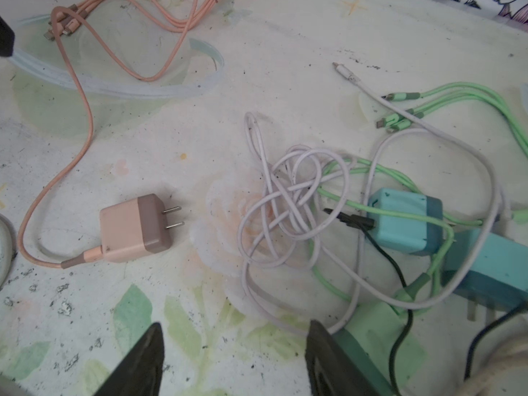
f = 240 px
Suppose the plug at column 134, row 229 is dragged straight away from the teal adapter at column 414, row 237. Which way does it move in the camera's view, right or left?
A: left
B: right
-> A: left
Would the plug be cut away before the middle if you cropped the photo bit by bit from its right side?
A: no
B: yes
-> A: no
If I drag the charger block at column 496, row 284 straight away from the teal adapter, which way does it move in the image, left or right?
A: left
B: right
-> B: right
